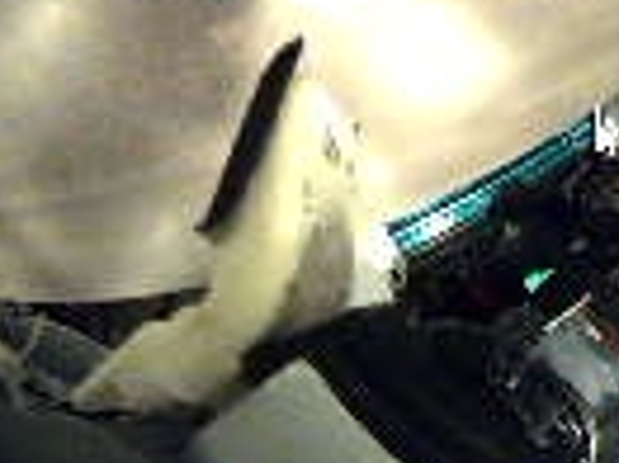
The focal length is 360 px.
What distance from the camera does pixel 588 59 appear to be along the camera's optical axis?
209mm

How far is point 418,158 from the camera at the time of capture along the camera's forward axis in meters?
0.24

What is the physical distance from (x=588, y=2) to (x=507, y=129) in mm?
122

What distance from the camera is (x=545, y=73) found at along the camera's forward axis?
21.2 cm

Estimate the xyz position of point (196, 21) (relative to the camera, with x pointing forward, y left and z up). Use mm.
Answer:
(161, 62, 92)

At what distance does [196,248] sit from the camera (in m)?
0.27

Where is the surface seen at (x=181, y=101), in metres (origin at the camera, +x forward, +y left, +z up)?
(0.193, 0.071, 0.061)

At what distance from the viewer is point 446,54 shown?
0.19 metres

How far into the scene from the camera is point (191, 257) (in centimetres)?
28.0

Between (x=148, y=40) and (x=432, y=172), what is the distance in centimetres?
20.0

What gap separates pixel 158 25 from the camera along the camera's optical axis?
0.16 meters

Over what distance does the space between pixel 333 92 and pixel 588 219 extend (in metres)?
0.45

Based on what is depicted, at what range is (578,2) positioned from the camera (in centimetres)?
17.0

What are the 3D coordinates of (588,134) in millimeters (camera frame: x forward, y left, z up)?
(398, -375, 94)

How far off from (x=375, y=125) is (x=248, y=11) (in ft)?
0.34

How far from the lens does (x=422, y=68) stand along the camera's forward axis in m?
0.19
